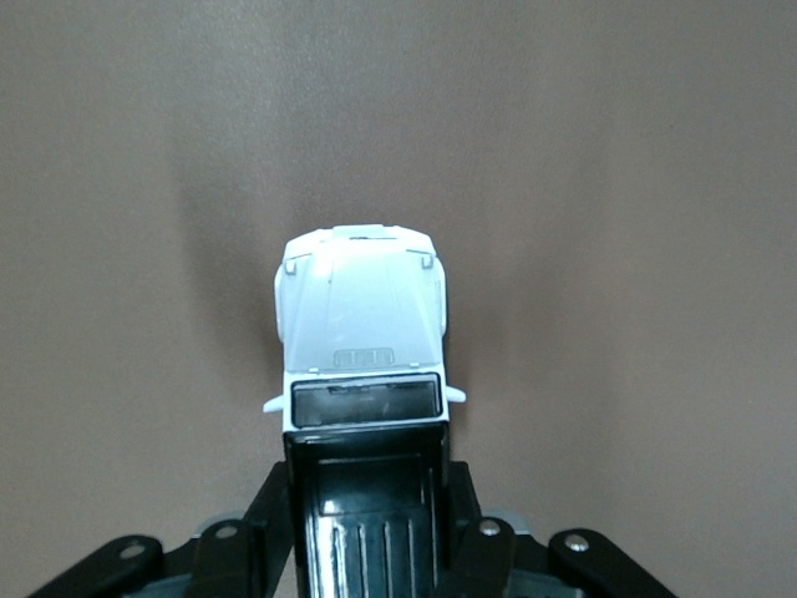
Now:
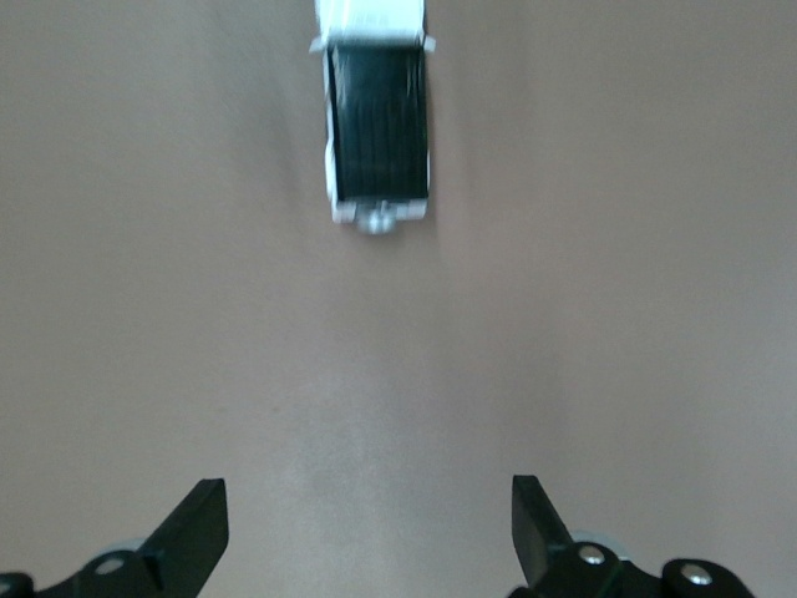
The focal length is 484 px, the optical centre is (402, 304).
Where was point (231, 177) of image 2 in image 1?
[175, 505]
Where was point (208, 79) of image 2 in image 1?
[154, 373]
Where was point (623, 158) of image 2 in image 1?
[748, 502]
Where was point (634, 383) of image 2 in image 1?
out of view
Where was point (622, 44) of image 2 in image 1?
[762, 353]
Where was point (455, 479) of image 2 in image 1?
out of view
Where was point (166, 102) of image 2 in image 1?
[88, 402]
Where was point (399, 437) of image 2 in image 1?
out of view
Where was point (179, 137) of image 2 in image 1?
[104, 449]
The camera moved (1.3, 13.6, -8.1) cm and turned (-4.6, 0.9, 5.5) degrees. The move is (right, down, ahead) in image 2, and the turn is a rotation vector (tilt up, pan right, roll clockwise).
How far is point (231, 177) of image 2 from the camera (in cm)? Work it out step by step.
In image 1: (175, 505)
Lens distortion: small
Without the rotation = (175, 505) rotated by (4.6, -0.9, -5.5) degrees = (191, 483)
Disparity in y = 483 − 177 = 306 px
Pixels from centre = 483 − 304 = 179 px
Depth = (focal length × move down − pixels from centre × move ahead) ÷ disparity = (484 × 13.6 − 179 × (-8.1)) ÷ 306 = (6582.4 − (-1449.9)) ÷ 306 = 8032.3 ÷ 306 = 26.2 cm
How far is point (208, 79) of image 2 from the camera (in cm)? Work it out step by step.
In image 1: (154, 373)
Lens distortion: small
Without the rotation = (154, 373) rotated by (4.6, -0.9, -5.5) degrees = (153, 358)
Disparity in y = 358 − 79 = 279 px
Pixels from centre = 358 − 304 = 54 px
Depth = (focal length × move down − pixels from centre × move ahead) ÷ disparity = (484 × 13.6 − 54 × (-8.1)) ÷ 279 = (6582.4 − (-437.4)) ÷ 279 = 7019.8 ÷ 279 = 25.2 cm
